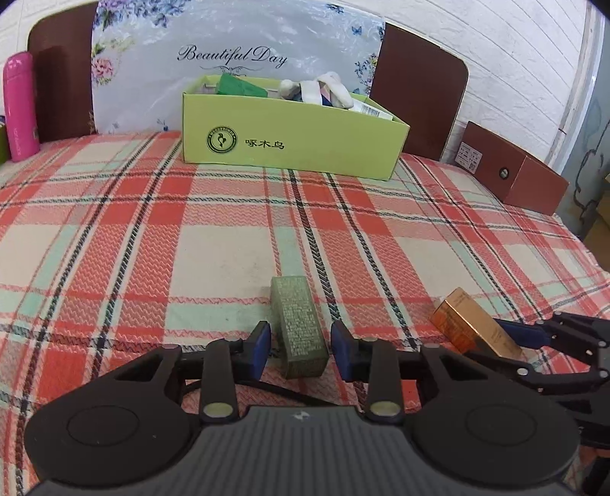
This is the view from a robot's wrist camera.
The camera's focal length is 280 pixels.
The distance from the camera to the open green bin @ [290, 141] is 31 centimeters.
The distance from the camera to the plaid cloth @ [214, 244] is 22 centimeters.
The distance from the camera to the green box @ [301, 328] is 14 centimeters.
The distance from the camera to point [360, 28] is 34 centimeters.
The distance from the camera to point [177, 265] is 20 centimeters.
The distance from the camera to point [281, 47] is 35 centimeters.
